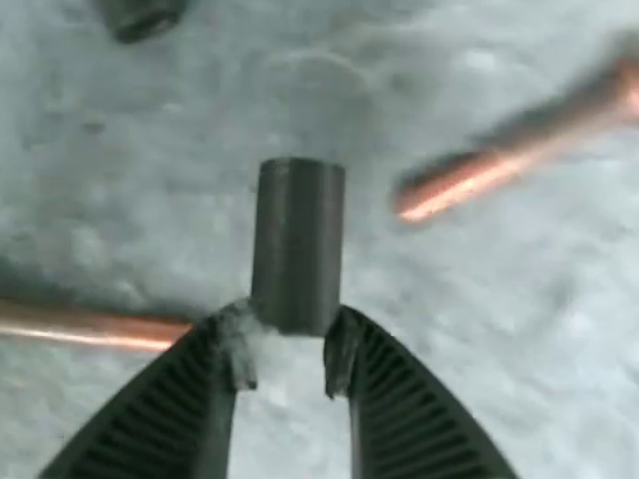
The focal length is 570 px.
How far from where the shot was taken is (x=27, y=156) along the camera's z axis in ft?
0.454

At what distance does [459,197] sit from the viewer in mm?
144

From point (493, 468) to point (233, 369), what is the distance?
4.7 cm

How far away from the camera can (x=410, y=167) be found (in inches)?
5.76

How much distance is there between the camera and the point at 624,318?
158mm

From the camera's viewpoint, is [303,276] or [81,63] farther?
[81,63]

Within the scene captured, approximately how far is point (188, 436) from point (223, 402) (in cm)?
1.2

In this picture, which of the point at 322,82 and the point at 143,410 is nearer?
the point at 143,410

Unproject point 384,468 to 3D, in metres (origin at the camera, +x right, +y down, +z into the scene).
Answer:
(0.010, 0.034, 0.087)

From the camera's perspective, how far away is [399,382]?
0.102 m

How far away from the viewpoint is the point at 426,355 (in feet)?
0.509

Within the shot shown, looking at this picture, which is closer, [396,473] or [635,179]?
[396,473]

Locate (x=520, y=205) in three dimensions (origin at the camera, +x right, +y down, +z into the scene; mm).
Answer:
(53, -9, 150)

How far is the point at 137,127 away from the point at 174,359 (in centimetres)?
6.4

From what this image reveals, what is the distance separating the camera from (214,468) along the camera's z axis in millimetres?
91

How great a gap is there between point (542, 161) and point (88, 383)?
12.9cm

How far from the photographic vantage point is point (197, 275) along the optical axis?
0.147 meters
